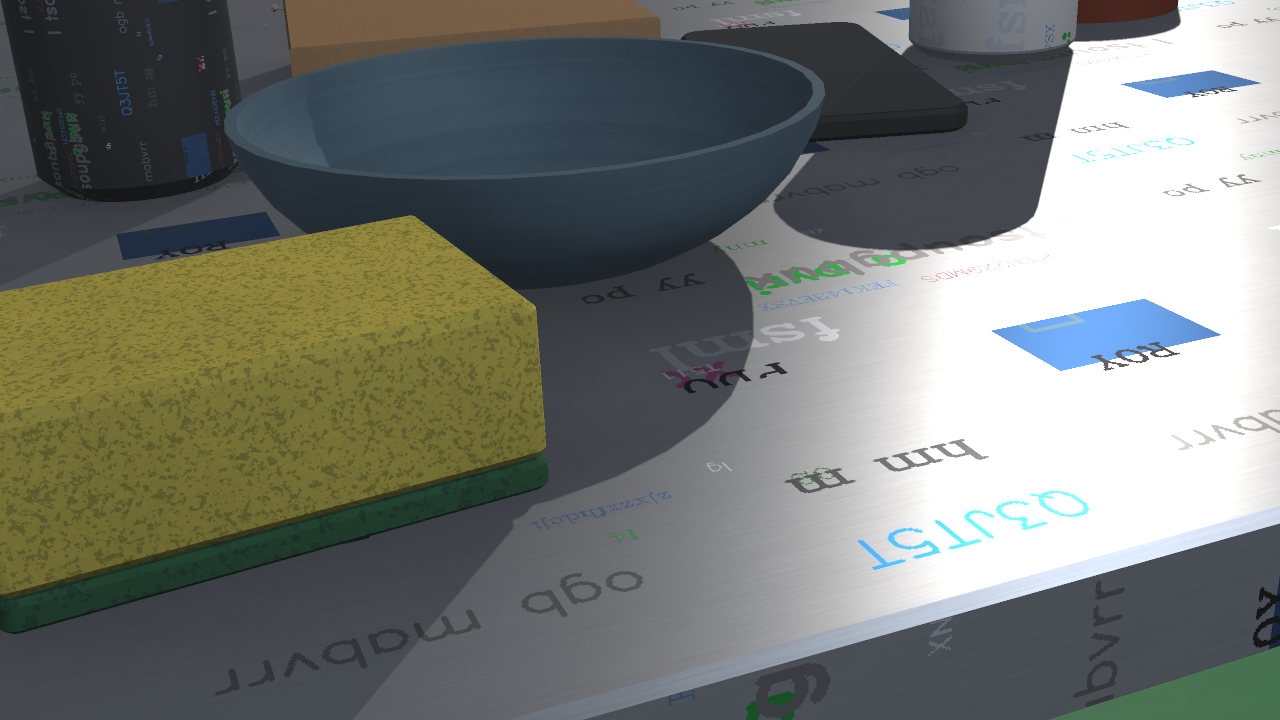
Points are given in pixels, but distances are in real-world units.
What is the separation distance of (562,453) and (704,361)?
51 millimetres

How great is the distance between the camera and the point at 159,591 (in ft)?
0.790

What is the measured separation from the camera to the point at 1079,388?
0.300 metres

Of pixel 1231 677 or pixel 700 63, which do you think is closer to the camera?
pixel 700 63

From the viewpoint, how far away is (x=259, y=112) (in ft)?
1.281

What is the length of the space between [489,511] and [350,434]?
0.100 ft

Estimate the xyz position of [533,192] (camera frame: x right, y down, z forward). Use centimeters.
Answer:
(-2.3, -3.5, 31.4)

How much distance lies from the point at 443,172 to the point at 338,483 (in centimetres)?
19.7

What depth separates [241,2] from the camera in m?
0.786

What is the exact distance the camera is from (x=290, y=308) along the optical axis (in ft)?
0.844

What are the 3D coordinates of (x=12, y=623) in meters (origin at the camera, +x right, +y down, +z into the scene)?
(-0.098, 0.041, 0.231)

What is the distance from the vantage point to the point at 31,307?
0.263m

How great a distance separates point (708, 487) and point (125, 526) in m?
0.100

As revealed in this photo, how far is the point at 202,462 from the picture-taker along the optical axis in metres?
0.237

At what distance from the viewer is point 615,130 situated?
0.441 metres

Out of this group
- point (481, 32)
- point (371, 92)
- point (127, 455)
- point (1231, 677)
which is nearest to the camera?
point (127, 455)

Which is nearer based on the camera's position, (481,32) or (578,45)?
(578,45)
